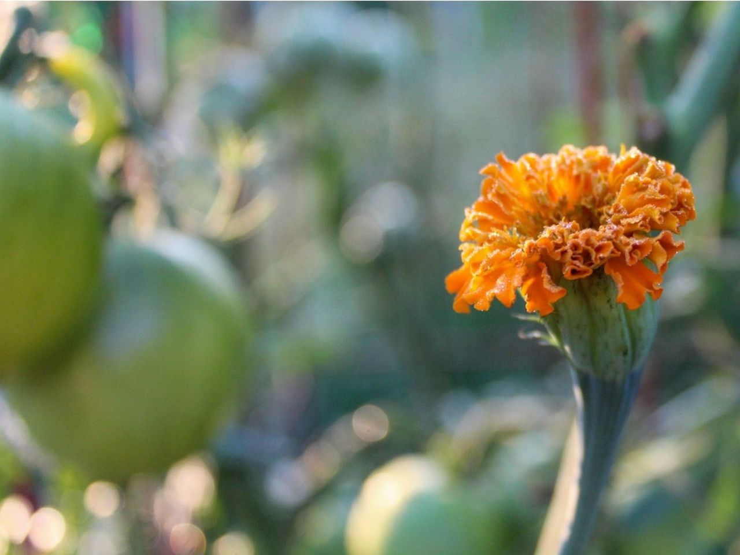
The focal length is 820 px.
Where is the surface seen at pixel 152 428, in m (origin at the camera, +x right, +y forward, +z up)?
(-0.10, 0.39, -0.07)

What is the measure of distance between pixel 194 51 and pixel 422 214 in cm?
41

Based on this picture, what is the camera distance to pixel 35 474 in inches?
17.5

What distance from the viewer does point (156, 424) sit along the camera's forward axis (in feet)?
1.29

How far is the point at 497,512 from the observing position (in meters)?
0.47

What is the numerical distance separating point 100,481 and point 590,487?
10.8 inches

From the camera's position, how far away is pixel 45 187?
329 mm

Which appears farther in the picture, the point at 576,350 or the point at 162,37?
the point at 162,37

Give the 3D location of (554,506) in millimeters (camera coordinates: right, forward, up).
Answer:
(67, 296, -83)

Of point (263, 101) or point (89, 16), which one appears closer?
point (89, 16)

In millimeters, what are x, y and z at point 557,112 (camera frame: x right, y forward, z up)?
(196, 856, 173)

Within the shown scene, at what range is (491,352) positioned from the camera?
102 centimetres

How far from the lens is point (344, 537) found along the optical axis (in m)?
0.52

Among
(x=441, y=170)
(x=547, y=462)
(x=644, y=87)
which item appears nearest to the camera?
(x=644, y=87)

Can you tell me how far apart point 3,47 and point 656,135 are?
282mm

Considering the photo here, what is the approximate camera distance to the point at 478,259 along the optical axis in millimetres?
204

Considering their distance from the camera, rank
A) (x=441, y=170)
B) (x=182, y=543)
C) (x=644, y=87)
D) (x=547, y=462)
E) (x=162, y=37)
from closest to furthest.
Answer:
1. (x=644, y=87)
2. (x=547, y=462)
3. (x=182, y=543)
4. (x=162, y=37)
5. (x=441, y=170)

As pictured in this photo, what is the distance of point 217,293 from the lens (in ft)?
1.37

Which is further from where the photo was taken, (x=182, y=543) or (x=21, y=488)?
(x=182, y=543)

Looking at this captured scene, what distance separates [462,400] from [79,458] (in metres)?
0.37

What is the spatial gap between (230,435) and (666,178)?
17.0 inches

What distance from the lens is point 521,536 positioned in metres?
0.47

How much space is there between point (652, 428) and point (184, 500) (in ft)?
1.08
